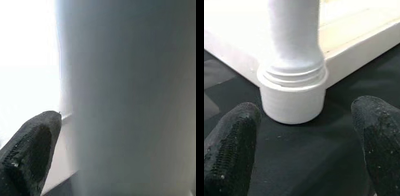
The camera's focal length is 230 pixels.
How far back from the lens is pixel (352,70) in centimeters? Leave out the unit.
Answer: 23.7
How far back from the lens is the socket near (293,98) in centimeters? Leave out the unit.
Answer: 16.2
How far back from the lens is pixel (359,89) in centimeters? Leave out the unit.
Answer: 21.7
